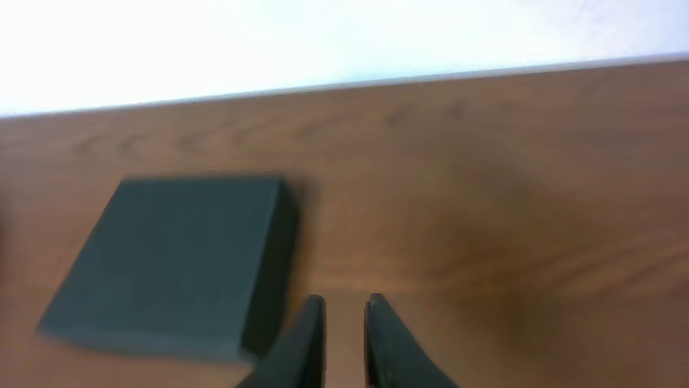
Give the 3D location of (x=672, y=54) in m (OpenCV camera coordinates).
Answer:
(0.491, -0.204, 0.515)

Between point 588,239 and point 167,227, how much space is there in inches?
17.95

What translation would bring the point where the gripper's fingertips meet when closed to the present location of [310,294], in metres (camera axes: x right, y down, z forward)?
(-0.034, 0.079, 0.294)

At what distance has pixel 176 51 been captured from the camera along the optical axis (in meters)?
0.554

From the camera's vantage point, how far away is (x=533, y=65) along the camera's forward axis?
540mm

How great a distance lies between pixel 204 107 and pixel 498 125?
491 millimetres

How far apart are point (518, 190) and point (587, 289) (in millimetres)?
131

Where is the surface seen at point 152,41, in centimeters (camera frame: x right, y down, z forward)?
(-29.6, -23.6, 54.2)

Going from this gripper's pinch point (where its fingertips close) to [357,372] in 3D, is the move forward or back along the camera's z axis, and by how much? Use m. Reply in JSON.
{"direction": "forward", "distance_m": 0.241}

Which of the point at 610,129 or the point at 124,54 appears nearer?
the point at 610,129

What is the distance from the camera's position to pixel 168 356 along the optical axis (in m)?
0.371

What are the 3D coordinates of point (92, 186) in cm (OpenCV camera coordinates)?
(-39.4, -0.9, 54.7)

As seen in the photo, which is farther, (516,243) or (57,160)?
(57,160)

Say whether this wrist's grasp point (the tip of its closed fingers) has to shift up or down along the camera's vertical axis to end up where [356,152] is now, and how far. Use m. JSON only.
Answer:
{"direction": "up", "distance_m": 0.092}

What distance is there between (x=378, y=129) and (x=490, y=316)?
0.295 m

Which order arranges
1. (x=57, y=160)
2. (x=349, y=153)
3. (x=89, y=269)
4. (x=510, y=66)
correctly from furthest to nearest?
(x=57, y=160) > (x=510, y=66) > (x=349, y=153) > (x=89, y=269)

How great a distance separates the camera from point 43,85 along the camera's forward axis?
0.629m

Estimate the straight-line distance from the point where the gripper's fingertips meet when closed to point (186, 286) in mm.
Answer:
280

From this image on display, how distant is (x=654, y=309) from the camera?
32.9 cm

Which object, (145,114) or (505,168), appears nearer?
(505,168)

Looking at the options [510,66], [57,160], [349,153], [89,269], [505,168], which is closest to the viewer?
[89,269]

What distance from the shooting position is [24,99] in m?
0.662

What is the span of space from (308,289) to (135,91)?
502 mm

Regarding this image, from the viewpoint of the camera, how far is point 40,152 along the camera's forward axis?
2.042 feet

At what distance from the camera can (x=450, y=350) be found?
0.335 m

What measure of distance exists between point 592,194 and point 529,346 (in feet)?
0.668

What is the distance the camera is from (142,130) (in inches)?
24.08
